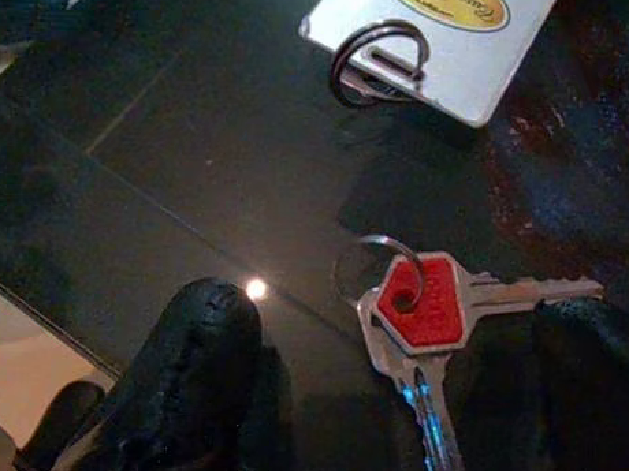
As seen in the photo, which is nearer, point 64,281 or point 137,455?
point 137,455

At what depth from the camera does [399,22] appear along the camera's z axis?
0.124 m

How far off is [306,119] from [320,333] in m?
0.056

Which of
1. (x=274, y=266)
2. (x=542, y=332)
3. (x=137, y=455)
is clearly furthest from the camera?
(x=274, y=266)

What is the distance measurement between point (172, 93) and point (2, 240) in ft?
0.177

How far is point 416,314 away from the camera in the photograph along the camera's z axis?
102 millimetres

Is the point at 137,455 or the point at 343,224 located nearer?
the point at 137,455

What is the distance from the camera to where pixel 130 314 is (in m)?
0.113

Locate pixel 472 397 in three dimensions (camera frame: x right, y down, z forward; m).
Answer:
(0.034, 0.035, 0.115)

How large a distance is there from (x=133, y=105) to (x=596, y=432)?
0.127 metres

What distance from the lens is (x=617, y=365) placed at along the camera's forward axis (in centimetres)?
7.2

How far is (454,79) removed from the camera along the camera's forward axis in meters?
0.123

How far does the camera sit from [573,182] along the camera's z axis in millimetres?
139

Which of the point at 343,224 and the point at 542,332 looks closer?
the point at 542,332

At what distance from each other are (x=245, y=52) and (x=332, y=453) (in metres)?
0.098

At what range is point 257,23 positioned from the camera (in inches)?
5.68

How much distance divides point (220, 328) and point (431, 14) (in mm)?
92

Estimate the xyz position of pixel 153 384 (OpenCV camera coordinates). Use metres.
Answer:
(-0.020, 0.018, 0.068)

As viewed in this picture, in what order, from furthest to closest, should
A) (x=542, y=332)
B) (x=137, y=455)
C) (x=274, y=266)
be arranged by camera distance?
1. (x=274, y=266)
2. (x=542, y=332)
3. (x=137, y=455)

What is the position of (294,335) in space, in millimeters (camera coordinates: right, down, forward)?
(-4, 21, 112)

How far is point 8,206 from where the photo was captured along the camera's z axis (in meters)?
0.124

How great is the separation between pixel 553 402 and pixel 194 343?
5.9cm

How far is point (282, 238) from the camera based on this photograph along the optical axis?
127mm
